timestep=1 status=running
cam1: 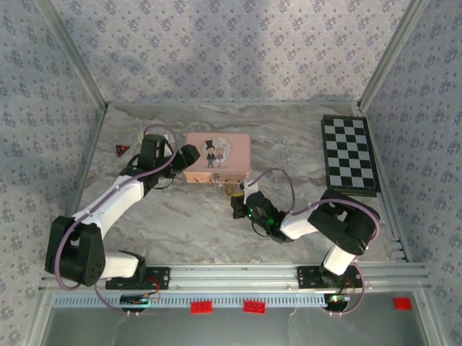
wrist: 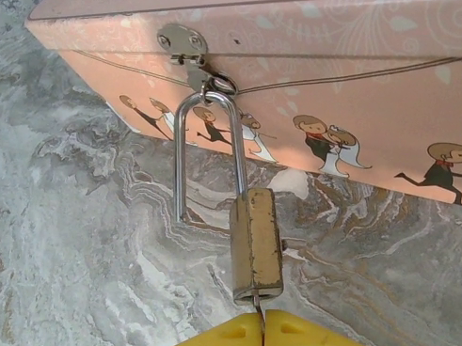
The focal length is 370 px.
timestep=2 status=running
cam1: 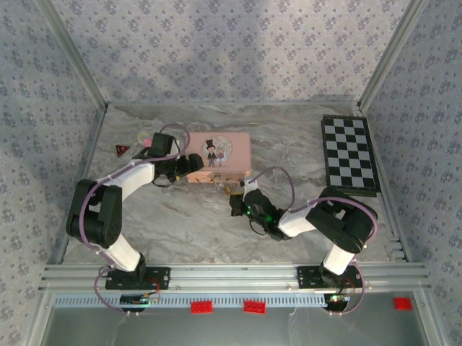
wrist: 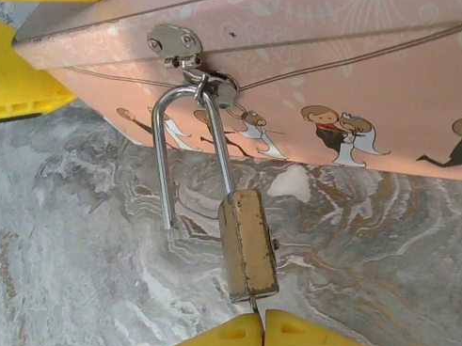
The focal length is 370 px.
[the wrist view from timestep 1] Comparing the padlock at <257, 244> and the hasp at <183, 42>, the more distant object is the hasp.
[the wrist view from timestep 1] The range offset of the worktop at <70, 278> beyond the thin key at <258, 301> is 10.6 cm.
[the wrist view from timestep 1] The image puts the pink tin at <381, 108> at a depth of 10.8 cm.
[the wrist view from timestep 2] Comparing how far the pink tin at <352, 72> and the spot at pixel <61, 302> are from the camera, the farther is the spot at pixel <61, 302>.
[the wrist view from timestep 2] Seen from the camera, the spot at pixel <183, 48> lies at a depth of 12.1 cm.
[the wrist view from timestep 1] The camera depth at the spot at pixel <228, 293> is 15.1 cm.
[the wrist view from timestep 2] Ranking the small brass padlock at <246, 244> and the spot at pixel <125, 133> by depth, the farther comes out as the spot at pixel <125, 133>.
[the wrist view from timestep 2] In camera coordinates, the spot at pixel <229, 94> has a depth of 13.0 cm.
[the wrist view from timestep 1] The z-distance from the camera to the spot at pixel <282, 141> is 15.6 cm.
